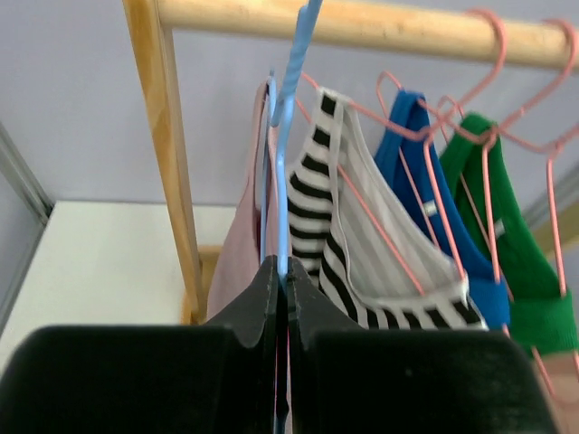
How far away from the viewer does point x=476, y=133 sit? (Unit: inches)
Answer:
Roughly 16.3 in
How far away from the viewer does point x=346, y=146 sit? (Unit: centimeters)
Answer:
Roughly 40.6 cm
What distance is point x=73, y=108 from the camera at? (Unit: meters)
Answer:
Roughly 0.585 m
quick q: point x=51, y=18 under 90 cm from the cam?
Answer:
Yep
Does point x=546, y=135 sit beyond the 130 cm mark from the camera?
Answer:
Nope
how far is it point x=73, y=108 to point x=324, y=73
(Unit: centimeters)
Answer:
Roughly 42.2 cm
